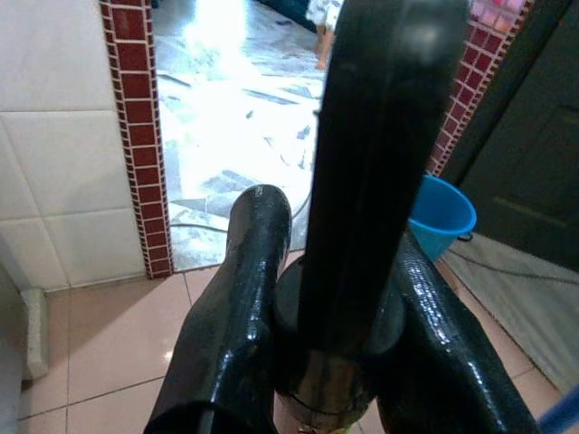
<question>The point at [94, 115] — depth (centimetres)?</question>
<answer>67.8</answer>
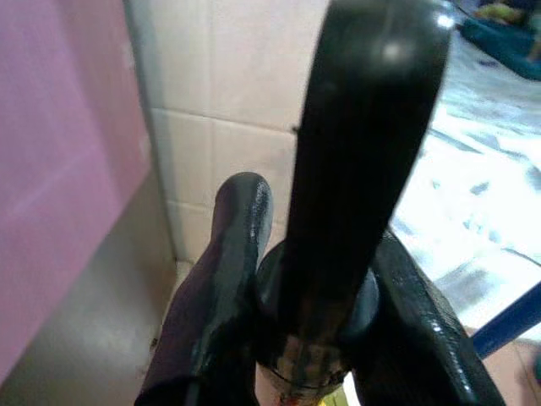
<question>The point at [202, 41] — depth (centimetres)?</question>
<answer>54.8</answer>
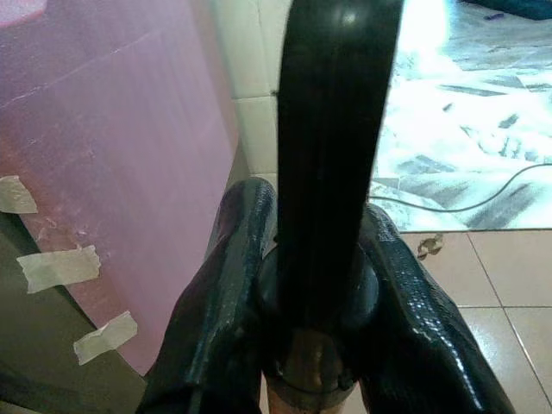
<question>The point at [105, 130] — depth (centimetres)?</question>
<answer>36.5</answer>
